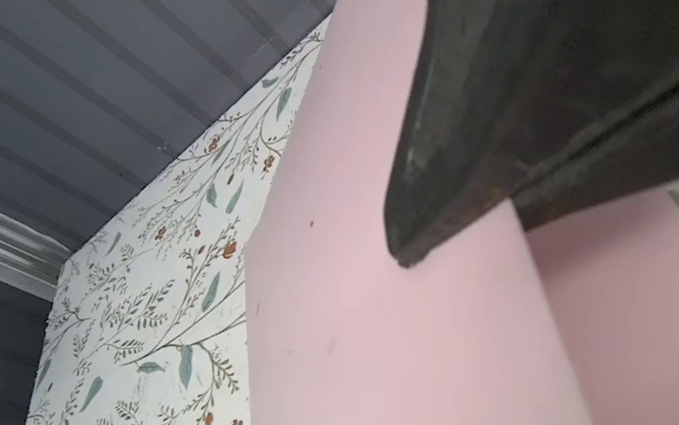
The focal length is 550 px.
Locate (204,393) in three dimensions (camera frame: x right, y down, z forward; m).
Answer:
(-0.089, 0.117, 0.386)

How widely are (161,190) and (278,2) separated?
0.205 m

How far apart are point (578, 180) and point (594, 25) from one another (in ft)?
0.094

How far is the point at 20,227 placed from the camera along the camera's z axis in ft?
2.350

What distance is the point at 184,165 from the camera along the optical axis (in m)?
0.594

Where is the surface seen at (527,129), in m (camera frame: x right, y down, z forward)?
(0.022, -0.009, 0.065)

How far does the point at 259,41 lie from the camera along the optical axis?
0.601 metres

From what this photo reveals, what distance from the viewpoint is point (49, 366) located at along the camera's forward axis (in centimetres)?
58.4

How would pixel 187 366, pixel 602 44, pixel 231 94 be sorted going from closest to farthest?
1. pixel 602 44
2. pixel 187 366
3. pixel 231 94

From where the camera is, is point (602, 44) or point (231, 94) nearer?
point (602, 44)

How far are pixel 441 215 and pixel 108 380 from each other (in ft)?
1.540

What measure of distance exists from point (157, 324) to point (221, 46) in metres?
0.267

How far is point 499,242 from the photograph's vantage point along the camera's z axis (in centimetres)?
8.7

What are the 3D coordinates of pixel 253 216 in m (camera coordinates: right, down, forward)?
(-0.063, 0.006, 0.455)

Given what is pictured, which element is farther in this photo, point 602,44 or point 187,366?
point 187,366

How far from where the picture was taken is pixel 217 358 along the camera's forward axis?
39.5cm

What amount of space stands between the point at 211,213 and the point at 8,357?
1.037ft

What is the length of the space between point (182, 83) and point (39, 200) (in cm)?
22.0

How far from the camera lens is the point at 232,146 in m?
0.541

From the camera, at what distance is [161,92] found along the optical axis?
62.7cm

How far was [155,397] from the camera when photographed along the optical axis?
16.80 inches

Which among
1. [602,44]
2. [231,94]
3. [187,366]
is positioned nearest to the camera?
[602,44]
